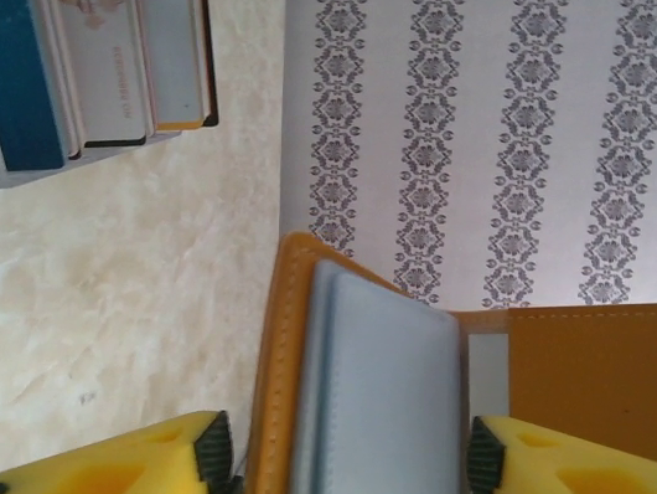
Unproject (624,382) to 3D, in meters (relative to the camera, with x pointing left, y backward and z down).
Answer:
(-0.074, -0.117, 0.034)

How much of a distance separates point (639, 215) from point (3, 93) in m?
0.732

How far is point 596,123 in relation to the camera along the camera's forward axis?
65.1cm

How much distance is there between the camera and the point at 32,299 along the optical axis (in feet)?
0.807

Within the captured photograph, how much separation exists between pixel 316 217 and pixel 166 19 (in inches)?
20.97

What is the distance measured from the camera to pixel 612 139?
0.650 metres

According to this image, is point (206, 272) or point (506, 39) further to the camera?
point (506, 39)

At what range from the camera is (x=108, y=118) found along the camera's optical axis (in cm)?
19.7

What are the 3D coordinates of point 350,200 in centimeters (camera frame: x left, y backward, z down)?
(-3.3, -72.3, -6.8)

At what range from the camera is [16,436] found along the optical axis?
0.240m

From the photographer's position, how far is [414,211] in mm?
711

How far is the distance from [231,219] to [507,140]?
0.404m

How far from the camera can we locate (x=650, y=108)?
63.5 cm

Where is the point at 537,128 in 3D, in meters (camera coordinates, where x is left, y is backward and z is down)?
(-0.289, -0.665, -0.164)

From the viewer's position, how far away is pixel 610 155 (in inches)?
25.74

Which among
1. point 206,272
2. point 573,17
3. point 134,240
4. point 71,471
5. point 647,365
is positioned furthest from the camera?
point 573,17

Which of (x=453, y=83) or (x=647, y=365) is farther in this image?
(x=453, y=83)

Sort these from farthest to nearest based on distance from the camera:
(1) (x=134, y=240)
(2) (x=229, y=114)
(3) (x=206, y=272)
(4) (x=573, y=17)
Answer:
1. (4) (x=573, y=17)
2. (2) (x=229, y=114)
3. (3) (x=206, y=272)
4. (1) (x=134, y=240)

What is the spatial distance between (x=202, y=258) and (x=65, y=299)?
0.602ft

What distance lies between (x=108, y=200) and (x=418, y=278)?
0.507 meters

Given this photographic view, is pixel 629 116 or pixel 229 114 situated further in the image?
pixel 629 116

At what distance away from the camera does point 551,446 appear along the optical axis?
0.074 m

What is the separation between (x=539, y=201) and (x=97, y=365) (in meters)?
0.597
